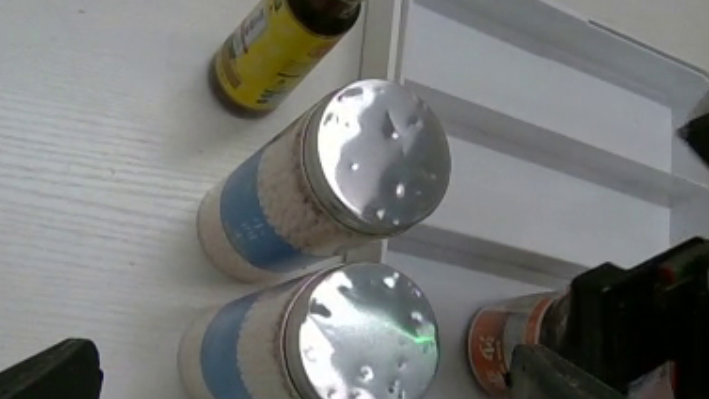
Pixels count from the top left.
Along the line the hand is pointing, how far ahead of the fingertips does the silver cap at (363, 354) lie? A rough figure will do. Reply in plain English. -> That'd be 6 cm.
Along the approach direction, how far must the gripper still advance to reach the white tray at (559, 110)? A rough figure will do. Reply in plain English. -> Estimated 33 cm.
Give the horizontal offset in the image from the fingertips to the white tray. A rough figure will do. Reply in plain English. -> Estimate: 16 cm right.
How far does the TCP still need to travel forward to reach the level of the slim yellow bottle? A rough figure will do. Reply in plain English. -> Roughly 20 cm.
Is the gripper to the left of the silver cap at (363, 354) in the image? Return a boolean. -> True
